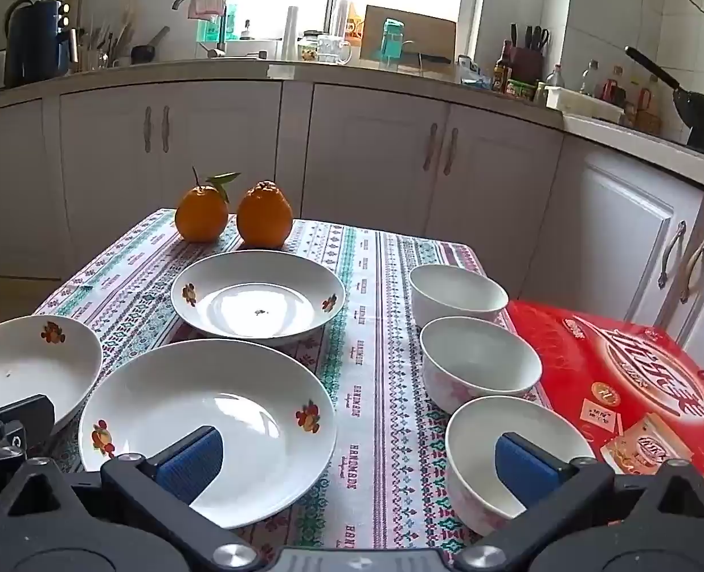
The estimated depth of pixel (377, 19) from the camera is 136.4 centimetres.
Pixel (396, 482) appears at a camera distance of 27.5 centimetres.
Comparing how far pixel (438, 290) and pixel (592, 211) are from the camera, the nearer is pixel (438, 290).
